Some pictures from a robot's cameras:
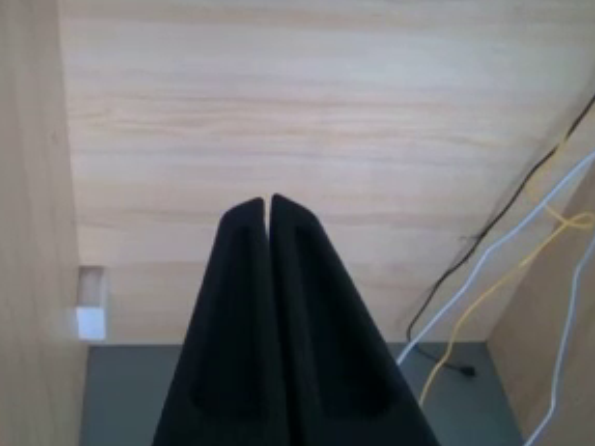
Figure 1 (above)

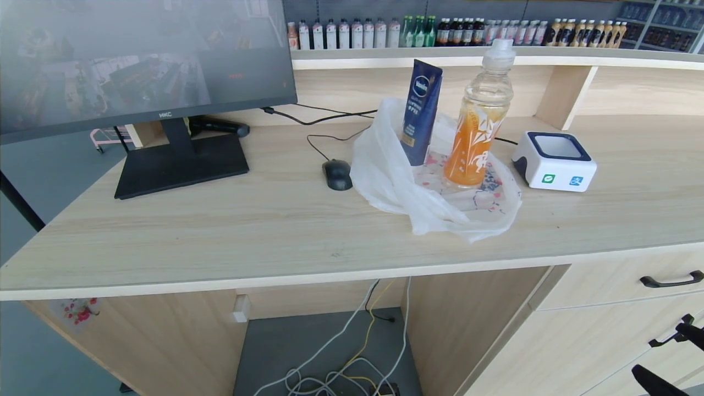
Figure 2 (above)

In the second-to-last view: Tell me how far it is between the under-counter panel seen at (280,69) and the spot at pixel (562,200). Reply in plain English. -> Best guess: 488 millimeters.
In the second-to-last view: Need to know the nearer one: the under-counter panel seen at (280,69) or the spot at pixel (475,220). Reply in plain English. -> The under-counter panel seen at (280,69), by the look of it.
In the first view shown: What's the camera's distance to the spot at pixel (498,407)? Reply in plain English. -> The spot at pixel (498,407) sits about 1211 millimeters away.
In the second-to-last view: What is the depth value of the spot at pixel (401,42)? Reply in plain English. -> Depth: 847 millimeters.
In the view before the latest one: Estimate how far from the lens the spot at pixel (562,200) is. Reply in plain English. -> The depth is 1062 millimeters.
